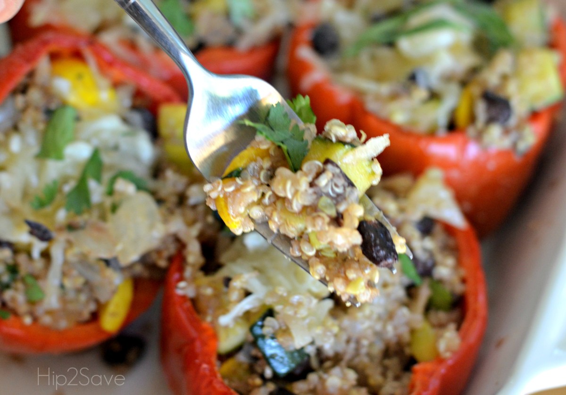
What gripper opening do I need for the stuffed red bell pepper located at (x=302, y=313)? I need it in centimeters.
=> 8 cm, roughly.
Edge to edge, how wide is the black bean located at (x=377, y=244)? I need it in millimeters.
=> About 7 mm across.
